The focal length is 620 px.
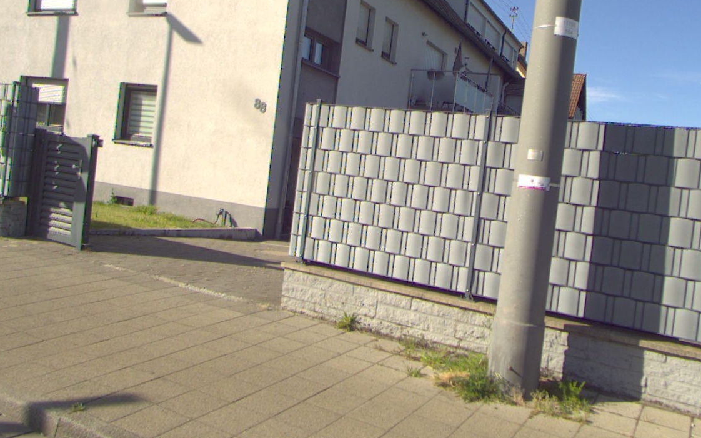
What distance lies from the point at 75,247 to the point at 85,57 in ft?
28.6

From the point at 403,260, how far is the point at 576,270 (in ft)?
4.67

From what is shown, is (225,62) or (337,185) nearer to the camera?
(337,185)

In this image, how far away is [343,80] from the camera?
1487 cm

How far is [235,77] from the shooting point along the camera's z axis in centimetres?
1312

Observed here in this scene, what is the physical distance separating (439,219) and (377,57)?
11.9 m

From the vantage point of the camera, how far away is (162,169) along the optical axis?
14065mm

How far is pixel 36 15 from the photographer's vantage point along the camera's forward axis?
15885 mm

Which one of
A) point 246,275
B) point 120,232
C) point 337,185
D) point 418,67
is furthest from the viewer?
point 418,67

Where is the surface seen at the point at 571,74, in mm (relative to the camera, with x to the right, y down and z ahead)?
(1492, -934, 4024)

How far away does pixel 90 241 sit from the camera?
8658 millimetres

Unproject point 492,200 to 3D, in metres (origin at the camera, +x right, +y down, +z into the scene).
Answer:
(1.13, -0.14, 4.84)

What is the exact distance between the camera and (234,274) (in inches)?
296

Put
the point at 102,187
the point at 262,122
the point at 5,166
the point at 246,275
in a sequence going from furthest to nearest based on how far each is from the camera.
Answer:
1. the point at 102,187
2. the point at 262,122
3. the point at 5,166
4. the point at 246,275

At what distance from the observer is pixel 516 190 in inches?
186

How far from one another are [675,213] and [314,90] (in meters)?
10.5

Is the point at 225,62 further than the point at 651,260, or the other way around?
the point at 225,62

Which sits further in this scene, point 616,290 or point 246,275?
point 246,275

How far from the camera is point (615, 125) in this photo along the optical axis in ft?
14.3

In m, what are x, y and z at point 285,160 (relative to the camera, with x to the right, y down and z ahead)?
(-1.35, -1.20, 13.08)

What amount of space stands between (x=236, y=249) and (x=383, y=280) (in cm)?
508

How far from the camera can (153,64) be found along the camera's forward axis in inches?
557

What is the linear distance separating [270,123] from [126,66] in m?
4.29
